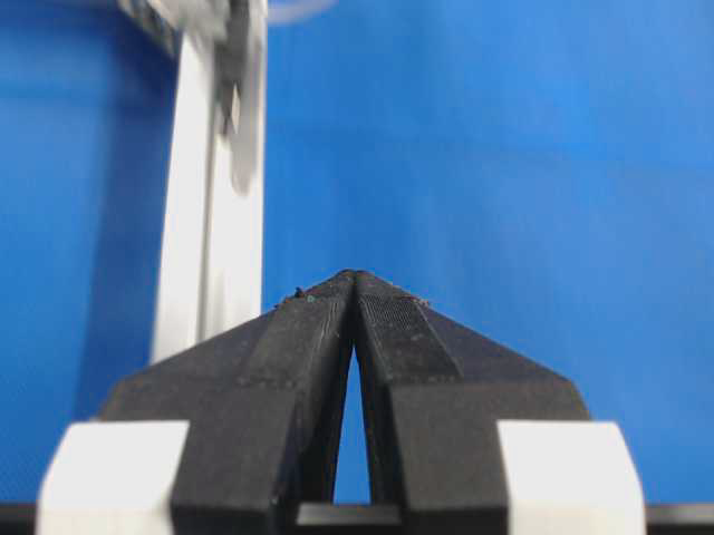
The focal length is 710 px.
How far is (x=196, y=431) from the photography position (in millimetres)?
68

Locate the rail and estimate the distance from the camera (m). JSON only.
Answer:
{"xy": [212, 223], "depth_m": 0.211}

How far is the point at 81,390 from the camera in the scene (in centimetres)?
19.5

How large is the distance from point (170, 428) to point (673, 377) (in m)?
0.207

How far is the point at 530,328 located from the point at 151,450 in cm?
18.2

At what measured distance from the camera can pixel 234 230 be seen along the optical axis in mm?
212

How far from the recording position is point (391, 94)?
30.0 cm

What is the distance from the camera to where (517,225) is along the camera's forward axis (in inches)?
10.06

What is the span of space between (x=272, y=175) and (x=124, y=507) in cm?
20.3

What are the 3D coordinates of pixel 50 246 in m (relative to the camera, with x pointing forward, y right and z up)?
(0.219, -0.091, 0.005)

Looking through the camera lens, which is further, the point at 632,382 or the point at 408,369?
the point at 632,382

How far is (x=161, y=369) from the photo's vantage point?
8.2 cm

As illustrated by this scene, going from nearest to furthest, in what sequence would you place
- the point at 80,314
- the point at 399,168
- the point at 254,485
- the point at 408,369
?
the point at 254,485, the point at 408,369, the point at 80,314, the point at 399,168

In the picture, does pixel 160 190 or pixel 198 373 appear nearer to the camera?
pixel 198 373

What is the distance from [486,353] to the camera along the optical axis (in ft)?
0.290

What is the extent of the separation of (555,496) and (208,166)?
18.2 centimetres

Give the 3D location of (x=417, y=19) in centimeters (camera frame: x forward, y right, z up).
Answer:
(33.3, 3.5, 11.4)

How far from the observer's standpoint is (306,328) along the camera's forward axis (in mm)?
102
